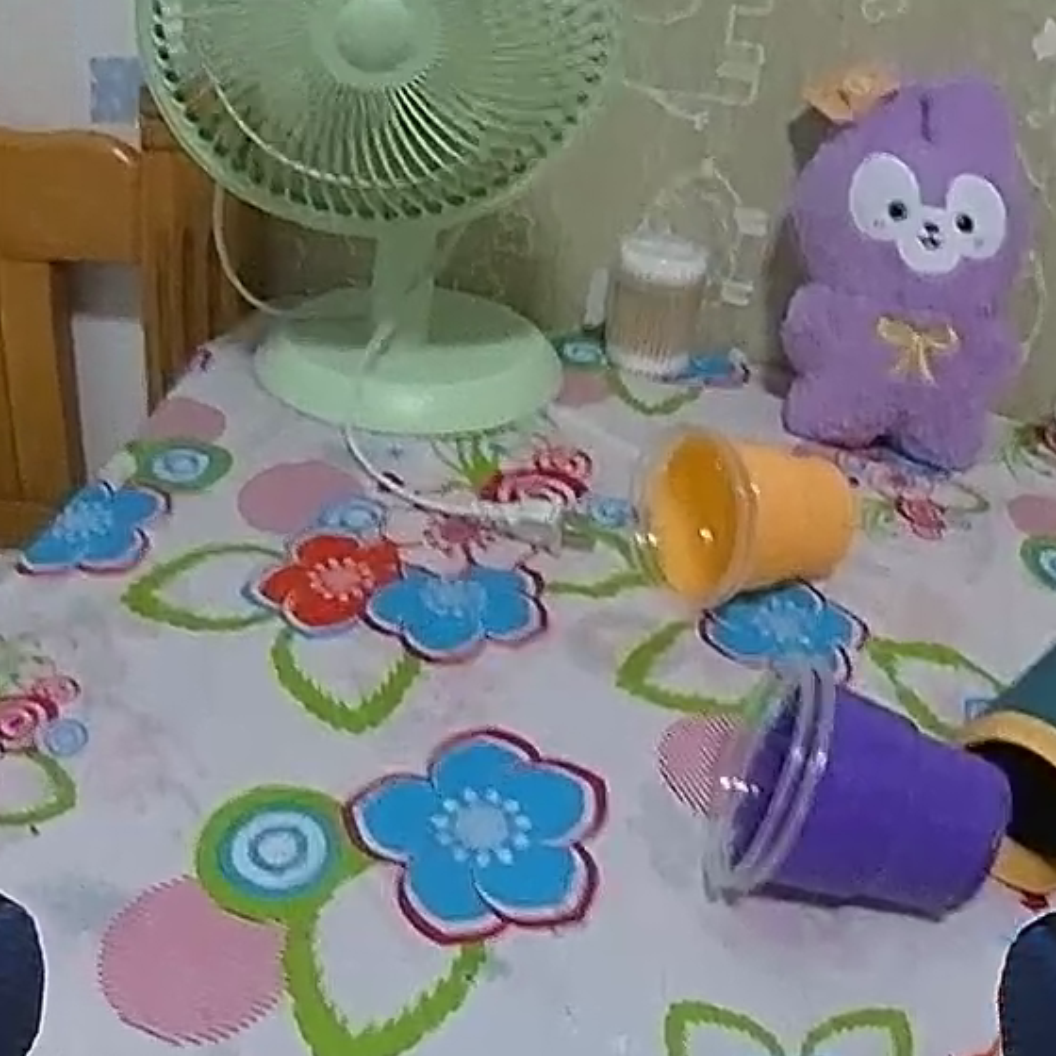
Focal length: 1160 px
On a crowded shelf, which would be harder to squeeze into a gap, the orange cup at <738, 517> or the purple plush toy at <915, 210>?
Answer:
The purple plush toy
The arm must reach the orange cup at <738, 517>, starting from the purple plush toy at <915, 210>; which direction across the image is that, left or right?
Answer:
Left
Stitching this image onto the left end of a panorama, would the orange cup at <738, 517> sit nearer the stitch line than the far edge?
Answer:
Yes
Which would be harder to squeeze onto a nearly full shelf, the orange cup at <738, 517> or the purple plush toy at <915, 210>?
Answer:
The purple plush toy
